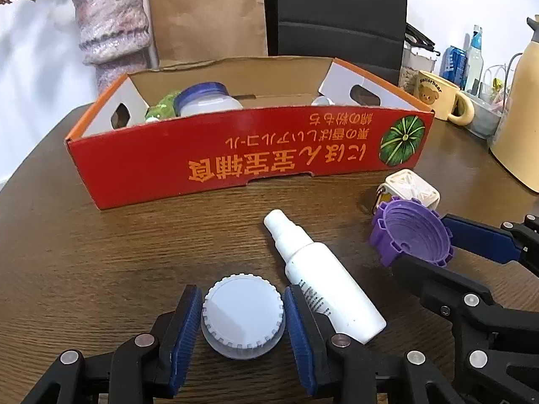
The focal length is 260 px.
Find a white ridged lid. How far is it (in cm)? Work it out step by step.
Position in the image: (242, 311)
Endpoints: (202, 319), (283, 313)
Apparent size = sqrt((283 - 202)^2 + (319 - 313)^2) = 81 px
True size: about 3.5 cm
Depth = focal length * true size / apparent size = 260 * 3.5 / 81 = 11.2 cm
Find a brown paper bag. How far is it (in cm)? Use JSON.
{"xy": [207, 5], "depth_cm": 32.1}
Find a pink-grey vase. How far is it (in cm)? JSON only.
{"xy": [111, 18], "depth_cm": 26.8}
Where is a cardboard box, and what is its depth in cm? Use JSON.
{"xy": [277, 134], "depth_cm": 17.9}
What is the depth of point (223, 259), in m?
0.163
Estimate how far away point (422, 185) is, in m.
0.162
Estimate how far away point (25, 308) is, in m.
0.132
